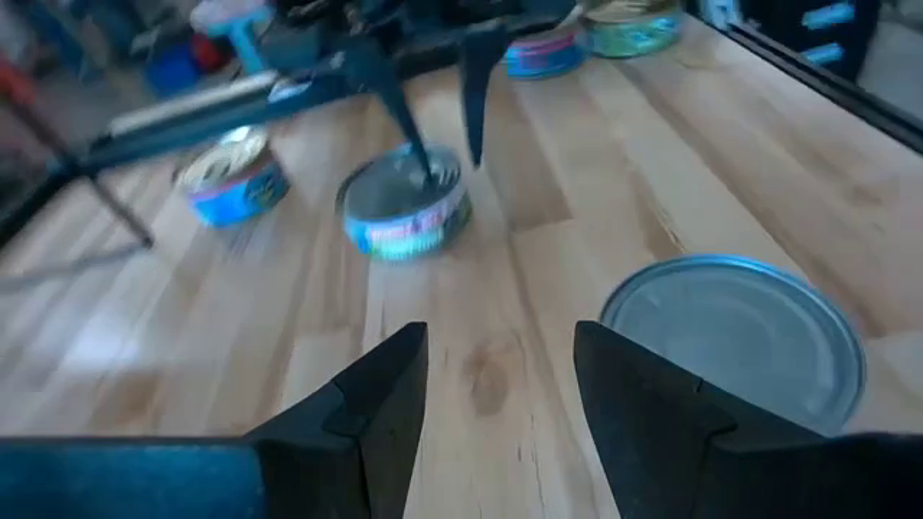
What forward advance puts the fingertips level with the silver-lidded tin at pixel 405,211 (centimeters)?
18.3 cm
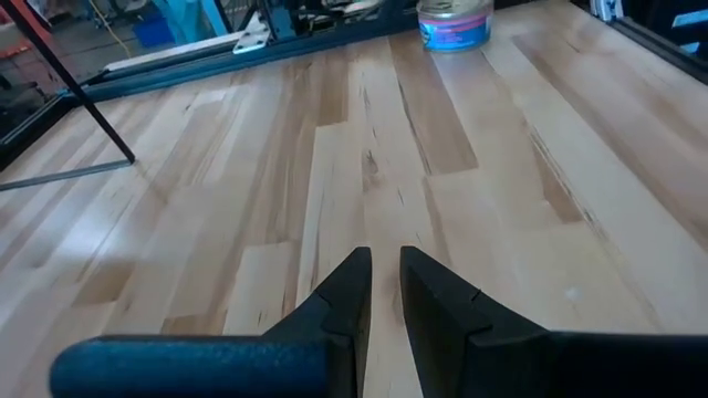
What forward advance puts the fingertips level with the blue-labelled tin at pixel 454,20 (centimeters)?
33.5 cm
